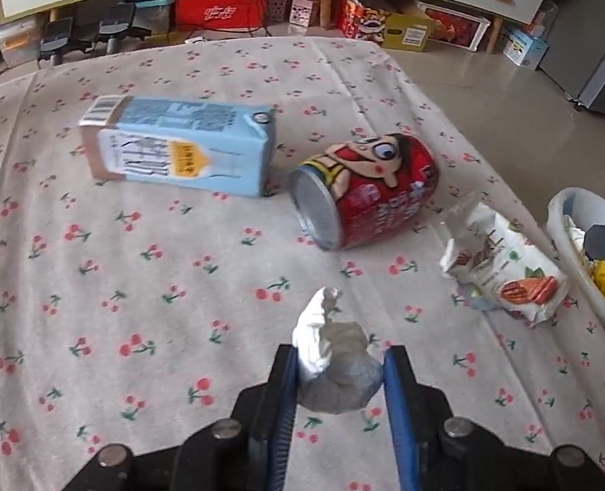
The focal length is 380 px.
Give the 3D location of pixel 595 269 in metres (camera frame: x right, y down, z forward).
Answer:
(0.266, 0.019, 0.271)

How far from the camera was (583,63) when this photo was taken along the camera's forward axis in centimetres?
113.7

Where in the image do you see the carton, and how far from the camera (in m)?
[184, 147], 0.205 m

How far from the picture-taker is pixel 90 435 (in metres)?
0.144

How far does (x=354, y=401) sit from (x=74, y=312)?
0.513 ft

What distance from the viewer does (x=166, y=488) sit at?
0.062 m

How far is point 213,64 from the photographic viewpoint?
0.324 meters

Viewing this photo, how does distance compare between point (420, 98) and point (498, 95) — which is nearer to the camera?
point (420, 98)

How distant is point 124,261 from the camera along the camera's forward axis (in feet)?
0.659

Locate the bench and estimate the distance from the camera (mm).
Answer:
(48, 368), 158 mm

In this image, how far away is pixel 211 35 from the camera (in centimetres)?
99.3

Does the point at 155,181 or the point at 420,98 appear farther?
the point at 420,98

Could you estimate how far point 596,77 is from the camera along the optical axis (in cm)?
110.2

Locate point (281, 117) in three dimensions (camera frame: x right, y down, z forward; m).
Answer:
(-0.018, -0.101, 0.288)

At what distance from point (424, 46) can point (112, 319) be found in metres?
1.383

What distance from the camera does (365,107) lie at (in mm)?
313

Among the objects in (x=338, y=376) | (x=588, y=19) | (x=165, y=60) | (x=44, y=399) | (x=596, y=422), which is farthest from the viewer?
(x=588, y=19)

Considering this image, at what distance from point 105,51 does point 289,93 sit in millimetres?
856

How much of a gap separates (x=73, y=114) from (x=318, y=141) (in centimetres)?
21.0
